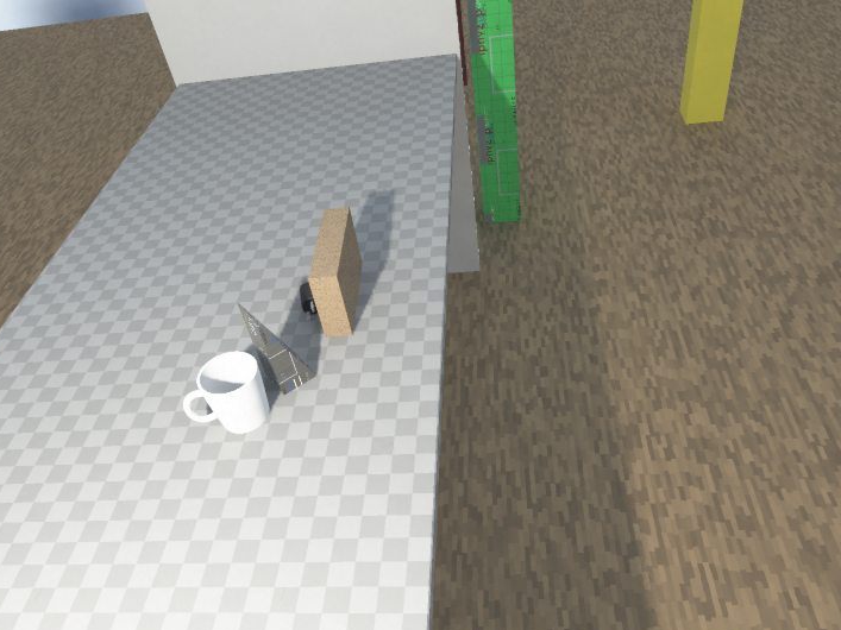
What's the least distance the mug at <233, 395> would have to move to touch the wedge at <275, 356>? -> About 2 cm
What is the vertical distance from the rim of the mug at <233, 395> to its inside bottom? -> About 9 cm
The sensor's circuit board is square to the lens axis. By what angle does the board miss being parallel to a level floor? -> About 49°
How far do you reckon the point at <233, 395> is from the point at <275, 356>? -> About 9 cm
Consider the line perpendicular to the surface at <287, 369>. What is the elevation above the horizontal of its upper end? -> About 0°
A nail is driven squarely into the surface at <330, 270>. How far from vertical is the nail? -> About 1°
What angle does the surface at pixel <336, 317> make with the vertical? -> About 0°
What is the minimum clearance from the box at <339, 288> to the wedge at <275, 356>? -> About 5 cm
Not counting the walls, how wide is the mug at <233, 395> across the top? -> About 8 cm
